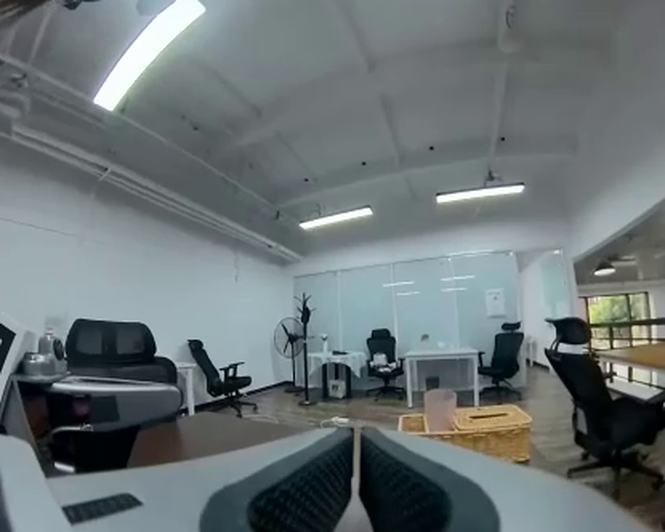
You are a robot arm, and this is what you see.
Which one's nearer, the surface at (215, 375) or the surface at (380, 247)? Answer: the surface at (215, 375)
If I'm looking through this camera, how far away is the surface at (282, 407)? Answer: 3.14 m
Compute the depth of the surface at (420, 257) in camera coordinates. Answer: 4.23 m
